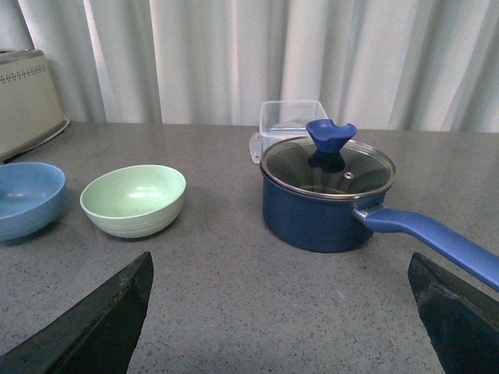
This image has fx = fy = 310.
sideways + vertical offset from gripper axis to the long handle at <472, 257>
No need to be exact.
16cm right / 9cm down
